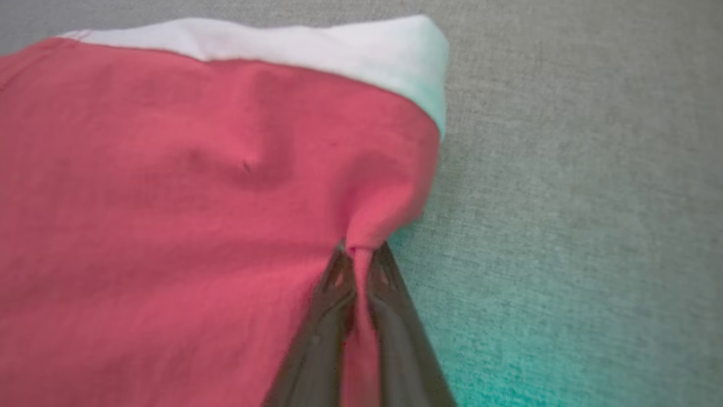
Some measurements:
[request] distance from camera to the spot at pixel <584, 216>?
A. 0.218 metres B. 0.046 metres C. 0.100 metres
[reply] C
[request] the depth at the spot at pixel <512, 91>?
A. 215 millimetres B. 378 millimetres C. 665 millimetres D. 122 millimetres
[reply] D
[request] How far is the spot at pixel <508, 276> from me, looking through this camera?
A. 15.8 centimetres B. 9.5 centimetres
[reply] B
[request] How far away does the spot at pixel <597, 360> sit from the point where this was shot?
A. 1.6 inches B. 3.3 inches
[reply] B
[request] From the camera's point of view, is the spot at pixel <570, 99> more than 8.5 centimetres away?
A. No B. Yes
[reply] B
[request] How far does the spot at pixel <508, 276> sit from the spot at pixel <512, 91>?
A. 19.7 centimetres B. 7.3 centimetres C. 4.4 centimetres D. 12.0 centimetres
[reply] B
